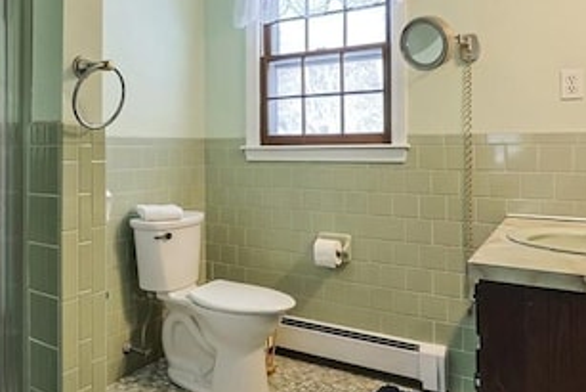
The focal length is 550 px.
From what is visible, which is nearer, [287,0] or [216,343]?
[216,343]

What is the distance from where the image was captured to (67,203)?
117 cm

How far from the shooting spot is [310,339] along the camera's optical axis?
113 inches

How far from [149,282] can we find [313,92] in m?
1.27

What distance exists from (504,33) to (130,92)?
5.36 feet

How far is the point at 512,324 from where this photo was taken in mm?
1490

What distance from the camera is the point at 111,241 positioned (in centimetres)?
244

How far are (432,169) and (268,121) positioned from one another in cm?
85

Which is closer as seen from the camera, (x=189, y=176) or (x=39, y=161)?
(x=39, y=161)

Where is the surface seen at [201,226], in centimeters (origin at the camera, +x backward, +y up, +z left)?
(-276, -15, 47)

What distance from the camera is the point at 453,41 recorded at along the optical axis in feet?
8.36

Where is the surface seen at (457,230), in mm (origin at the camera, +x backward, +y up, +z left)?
(-2622, -141, -677)

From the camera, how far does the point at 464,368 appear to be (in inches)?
104

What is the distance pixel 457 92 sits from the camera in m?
2.58

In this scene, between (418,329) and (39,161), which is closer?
(39,161)

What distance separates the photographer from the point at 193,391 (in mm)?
2456

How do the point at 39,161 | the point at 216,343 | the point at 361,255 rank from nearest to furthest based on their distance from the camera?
the point at 39,161
the point at 216,343
the point at 361,255

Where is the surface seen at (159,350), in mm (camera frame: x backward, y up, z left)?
(-2779, -792, 693)

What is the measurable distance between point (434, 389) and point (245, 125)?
1519mm

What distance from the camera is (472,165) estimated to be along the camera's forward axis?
2582 millimetres

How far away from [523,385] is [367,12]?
1843mm

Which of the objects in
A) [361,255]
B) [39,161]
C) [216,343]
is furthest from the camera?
[361,255]

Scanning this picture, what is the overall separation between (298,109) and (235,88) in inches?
14.4
